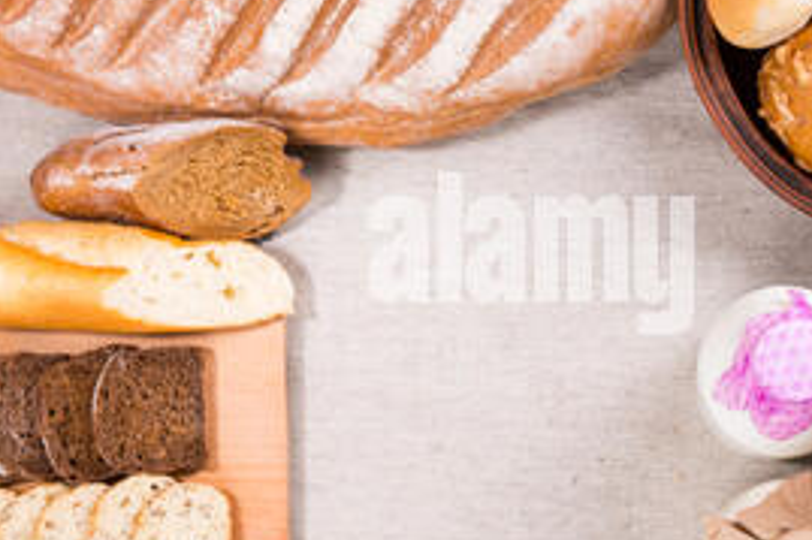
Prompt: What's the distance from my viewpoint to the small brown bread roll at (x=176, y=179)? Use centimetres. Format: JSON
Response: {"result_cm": 75}

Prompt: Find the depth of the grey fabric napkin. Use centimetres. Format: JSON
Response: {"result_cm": 78}

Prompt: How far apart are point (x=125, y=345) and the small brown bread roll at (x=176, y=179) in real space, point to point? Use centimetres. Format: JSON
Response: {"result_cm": 10}

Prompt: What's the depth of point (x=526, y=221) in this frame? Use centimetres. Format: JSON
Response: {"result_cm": 78}

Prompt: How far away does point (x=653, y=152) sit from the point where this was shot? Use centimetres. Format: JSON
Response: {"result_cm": 78}

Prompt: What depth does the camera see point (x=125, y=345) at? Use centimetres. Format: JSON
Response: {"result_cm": 78}

